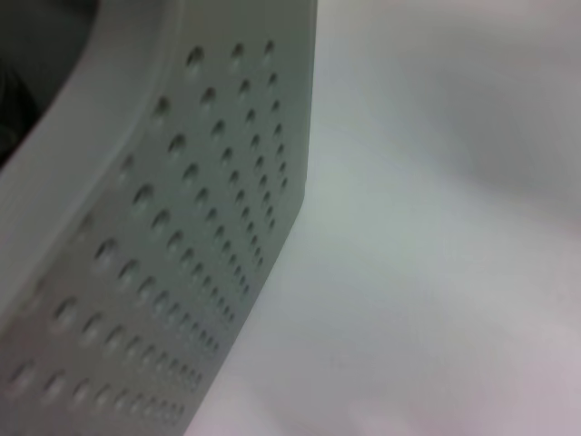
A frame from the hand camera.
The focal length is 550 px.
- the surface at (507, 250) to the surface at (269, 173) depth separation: 2.7 in
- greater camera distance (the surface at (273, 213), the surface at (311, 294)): The surface at (311, 294)
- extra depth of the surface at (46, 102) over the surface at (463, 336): 1.4 in
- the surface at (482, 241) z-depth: 8.5 in
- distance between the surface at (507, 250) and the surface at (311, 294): 3.0 in
